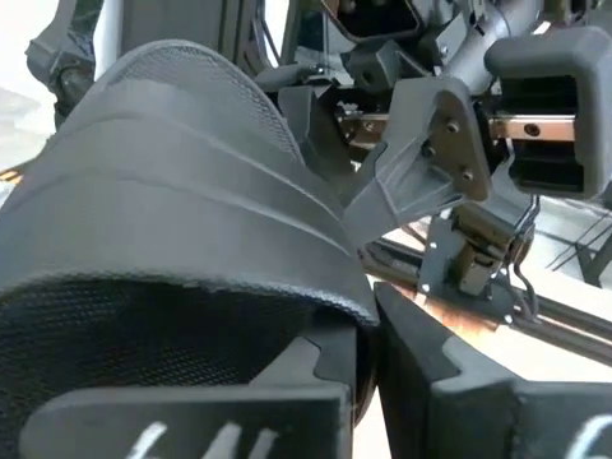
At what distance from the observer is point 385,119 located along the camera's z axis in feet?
0.574

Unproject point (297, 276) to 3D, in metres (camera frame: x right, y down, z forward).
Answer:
(-0.002, 0.009, 0.083)

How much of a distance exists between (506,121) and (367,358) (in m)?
0.100

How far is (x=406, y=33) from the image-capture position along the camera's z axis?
0.539 ft

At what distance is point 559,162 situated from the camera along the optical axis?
0.142 metres

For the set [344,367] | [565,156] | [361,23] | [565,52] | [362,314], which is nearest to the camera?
[344,367]

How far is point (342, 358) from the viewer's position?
6.6cm

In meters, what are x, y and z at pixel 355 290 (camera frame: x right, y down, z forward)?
(0.011, 0.013, 0.089)

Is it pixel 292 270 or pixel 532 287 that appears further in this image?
pixel 532 287

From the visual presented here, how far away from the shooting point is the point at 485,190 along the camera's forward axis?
0.487 ft

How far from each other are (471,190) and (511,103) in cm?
3.3

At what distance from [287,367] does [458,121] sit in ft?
0.354

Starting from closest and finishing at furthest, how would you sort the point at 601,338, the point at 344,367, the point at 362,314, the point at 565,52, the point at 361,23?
1. the point at 344,367
2. the point at 362,314
3. the point at 565,52
4. the point at 361,23
5. the point at 601,338

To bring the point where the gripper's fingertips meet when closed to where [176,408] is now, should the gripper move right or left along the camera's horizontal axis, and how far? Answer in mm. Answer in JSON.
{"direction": "left", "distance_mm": 28}

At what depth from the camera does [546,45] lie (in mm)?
123

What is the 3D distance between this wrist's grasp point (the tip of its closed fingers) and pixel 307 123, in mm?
102

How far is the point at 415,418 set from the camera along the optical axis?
0.066m

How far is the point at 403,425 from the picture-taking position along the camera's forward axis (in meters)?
0.072

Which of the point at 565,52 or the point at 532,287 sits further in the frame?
the point at 532,287

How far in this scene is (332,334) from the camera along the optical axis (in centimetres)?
7.6

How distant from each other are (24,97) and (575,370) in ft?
10.732

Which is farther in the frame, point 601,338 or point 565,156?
point 601,338

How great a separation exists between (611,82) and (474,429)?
12.8cm

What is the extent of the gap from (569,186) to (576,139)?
0.071 feet

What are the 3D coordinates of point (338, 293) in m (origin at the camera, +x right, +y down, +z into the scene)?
(0.007, 0.013, 0.084)

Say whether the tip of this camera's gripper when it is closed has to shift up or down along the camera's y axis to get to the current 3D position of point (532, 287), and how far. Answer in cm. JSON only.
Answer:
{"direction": "down", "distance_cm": 6.3}

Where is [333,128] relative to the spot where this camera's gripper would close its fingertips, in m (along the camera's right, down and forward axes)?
(-0.004, -0.065, 0.080)
